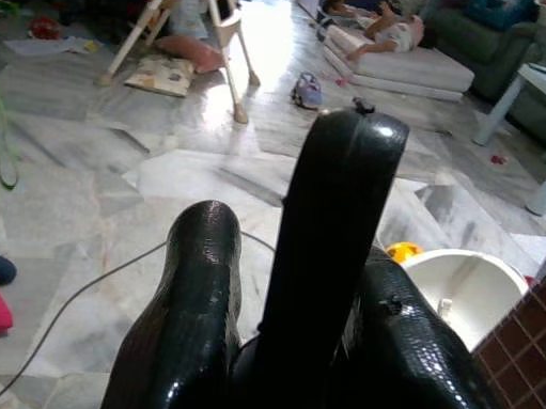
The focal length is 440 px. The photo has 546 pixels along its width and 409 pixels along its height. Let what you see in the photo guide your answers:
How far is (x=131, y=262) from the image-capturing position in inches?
43.72

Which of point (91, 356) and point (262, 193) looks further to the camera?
point (262, 193)

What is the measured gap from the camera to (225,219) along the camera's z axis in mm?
100

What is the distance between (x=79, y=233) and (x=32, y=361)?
0.393 m

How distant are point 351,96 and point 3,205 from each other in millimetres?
1846

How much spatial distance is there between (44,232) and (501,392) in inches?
42.46

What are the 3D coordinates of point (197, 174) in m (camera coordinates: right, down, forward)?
(-0.265, -0.103, 1.502)

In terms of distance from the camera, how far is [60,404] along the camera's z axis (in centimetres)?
78.9

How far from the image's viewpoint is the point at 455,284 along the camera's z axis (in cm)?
119.5

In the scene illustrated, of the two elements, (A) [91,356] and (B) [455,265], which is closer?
(A) [91,356]

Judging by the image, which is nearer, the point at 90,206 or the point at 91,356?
the point at 91,356

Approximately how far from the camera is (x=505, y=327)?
0.702 m

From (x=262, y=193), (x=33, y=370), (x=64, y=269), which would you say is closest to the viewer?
(x=33, y=370)

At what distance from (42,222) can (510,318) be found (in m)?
1.101

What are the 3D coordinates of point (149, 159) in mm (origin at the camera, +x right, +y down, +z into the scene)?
(-434, -156, 1502)

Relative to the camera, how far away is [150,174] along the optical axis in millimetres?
1435

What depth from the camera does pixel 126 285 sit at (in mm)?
1046

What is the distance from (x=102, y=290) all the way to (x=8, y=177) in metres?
0.523

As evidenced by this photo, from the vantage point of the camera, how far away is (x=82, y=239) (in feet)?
3.701

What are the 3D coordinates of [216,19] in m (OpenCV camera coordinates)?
(-0.226, -0.729, 1.734)

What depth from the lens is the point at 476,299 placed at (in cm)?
116.1

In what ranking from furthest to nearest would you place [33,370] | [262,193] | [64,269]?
[262,193]
[64,269]
[33,370]

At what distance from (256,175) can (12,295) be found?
0.891 metres
